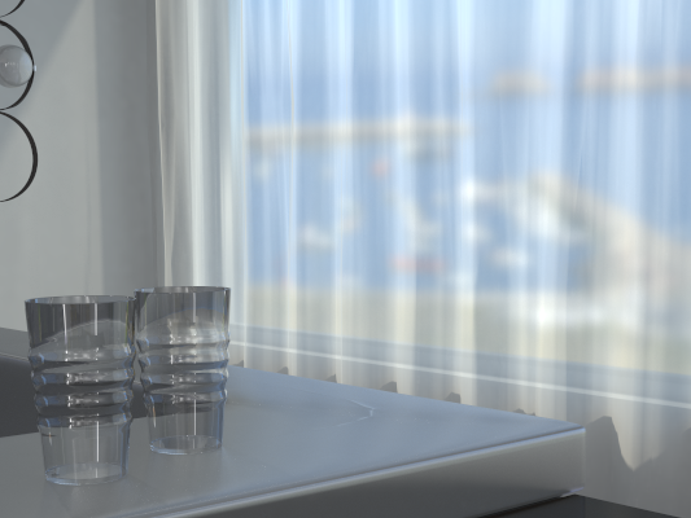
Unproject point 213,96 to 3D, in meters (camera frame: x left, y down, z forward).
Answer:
(0.57, -0.70, 5.01)

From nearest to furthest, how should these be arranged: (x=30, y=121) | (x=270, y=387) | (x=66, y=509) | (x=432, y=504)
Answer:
(x=66, y=509) < (x=432, y=504) < (x=270, y=387) < (x=30, y=121)

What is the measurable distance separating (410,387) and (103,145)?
84.1 inches

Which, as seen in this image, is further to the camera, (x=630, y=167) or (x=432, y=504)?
(x=630, y=167)

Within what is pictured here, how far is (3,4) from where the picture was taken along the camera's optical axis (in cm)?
508

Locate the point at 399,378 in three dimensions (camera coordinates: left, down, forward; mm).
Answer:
(-200, 441, 4206)

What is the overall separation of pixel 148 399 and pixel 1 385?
2.28ft

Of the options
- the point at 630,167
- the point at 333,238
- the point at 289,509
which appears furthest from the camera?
the point at 333,238

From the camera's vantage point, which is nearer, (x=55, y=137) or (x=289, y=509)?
(x=289, y=509)

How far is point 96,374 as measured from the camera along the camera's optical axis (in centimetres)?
73

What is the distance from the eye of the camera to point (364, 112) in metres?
4.28

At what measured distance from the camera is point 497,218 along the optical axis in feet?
12.5

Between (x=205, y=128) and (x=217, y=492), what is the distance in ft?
14.5

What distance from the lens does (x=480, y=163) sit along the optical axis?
12.5 ft

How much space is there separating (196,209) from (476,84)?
180 cm

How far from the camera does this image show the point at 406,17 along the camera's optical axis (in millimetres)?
4082

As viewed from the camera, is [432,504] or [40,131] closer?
[432,504]

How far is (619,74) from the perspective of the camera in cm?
349

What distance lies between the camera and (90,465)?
2.40ft

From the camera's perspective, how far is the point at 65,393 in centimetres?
72

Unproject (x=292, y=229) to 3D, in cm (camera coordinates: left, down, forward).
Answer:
(21, -11, 461)

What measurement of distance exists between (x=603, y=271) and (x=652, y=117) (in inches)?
19.6

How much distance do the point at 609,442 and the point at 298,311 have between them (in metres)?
1.48
